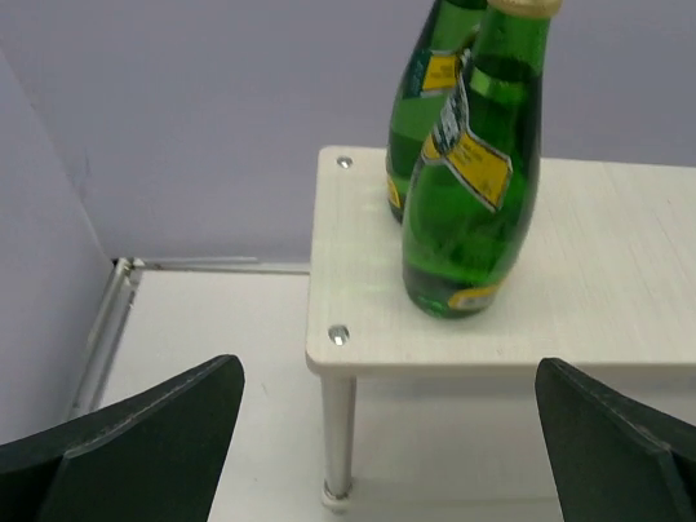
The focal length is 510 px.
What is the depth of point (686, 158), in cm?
65.2
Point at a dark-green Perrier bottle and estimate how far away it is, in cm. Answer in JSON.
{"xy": [471, 195], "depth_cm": 23.2}
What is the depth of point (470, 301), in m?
0.291
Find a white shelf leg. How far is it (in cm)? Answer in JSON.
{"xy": [337, 389], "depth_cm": 32.6}
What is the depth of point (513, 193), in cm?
23.3
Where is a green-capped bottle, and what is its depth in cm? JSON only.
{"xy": [429, 79], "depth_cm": 25.5}
